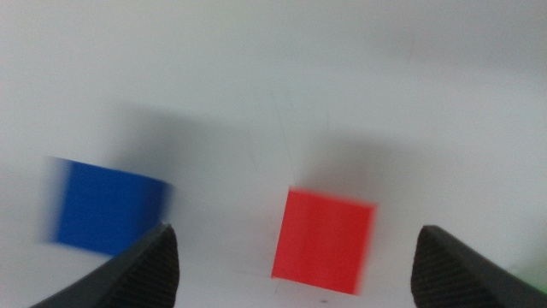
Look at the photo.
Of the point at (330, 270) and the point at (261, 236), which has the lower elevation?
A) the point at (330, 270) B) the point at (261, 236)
B
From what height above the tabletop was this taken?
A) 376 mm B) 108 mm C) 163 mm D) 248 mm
D
